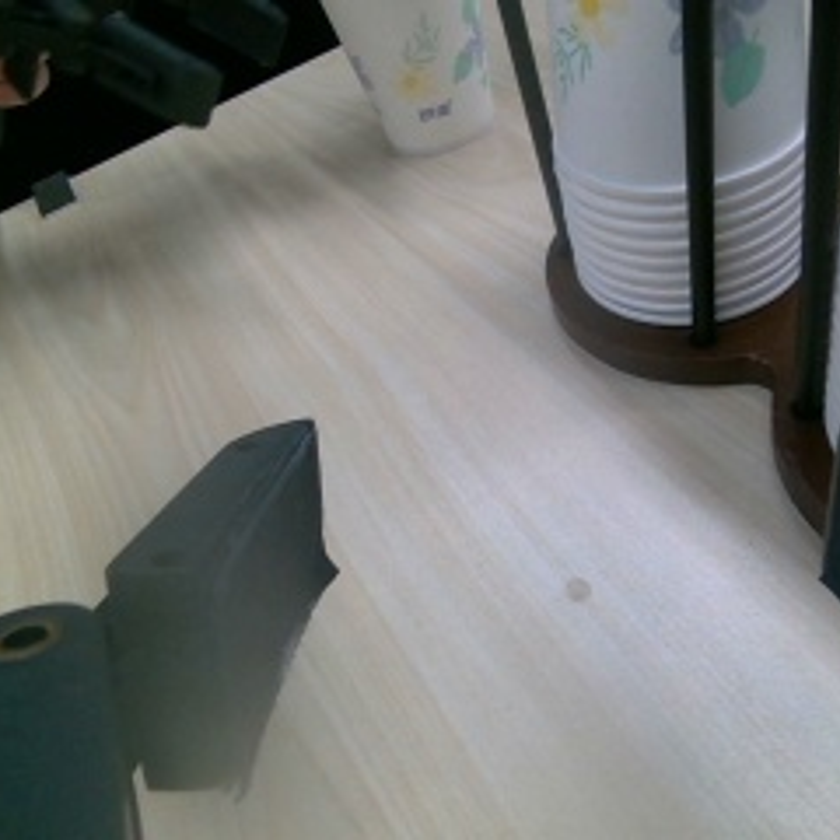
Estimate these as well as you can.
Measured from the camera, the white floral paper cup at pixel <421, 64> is 32.4 cm away.
